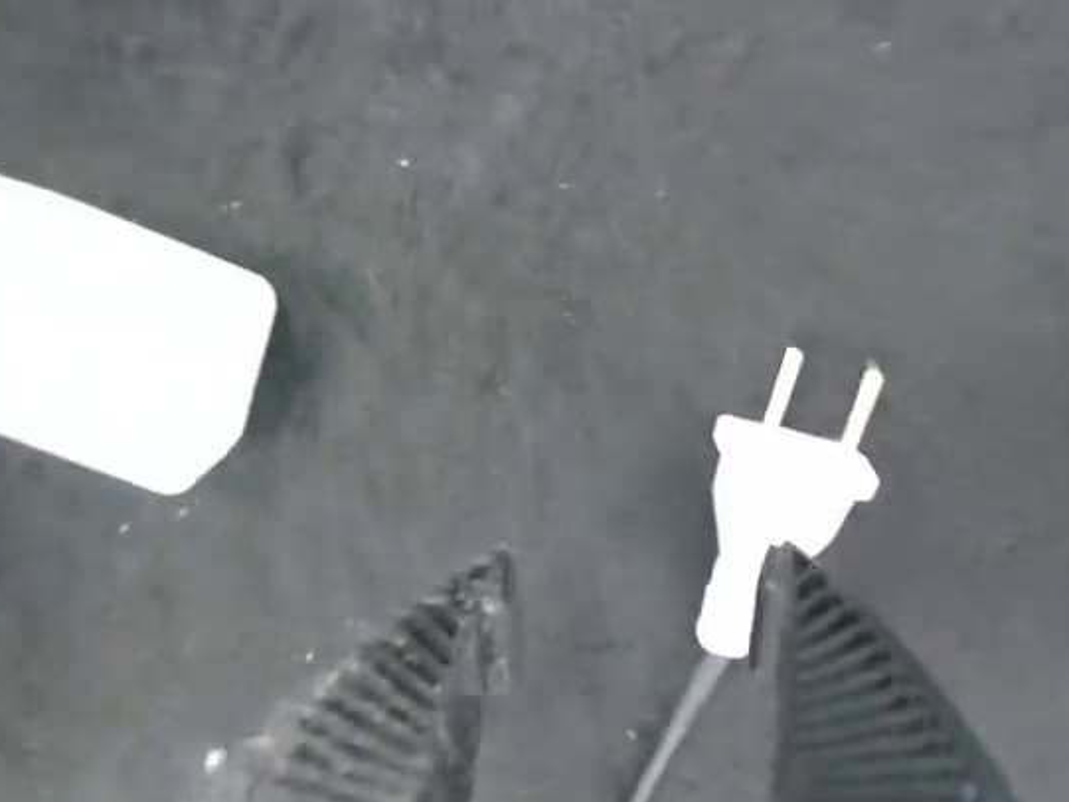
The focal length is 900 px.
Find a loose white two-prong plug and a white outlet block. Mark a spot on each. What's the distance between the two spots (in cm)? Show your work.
Loose white two-prong plug: pixel (787, 484), depth ≈ 14.3 cm
White outlet block: pixel (105, 356), depth ≈ 12.4 cm
Offset in the image plane ≈ 9.9 cm
Depth offset = 14.3 − 12.4 = 1.9 cm
Straight-line distance = √(offset in the image plane² + depth offset²) = √(9.9² + 1.9²) = 10.1 cm
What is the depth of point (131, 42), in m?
0.120
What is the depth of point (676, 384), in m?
0.141
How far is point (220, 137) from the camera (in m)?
0.125
